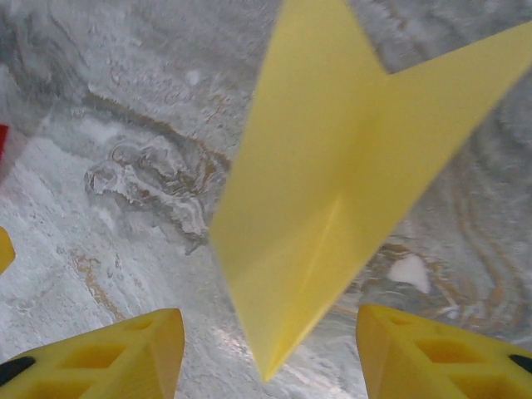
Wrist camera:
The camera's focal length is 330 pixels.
In the gripper's own frame, what is the left/right and up/down move toward the yellow paper @ x=346, y=141? In meters, please. A rough figure will do.
Answer:
0.04 to the right, 0.02 up
Project the fingertip-to-yellow paper @ x=346, y=141 vector onto the approach axis: how long is it? In meters, please. A rough figure will do. Digits only.
Answer:
0.11
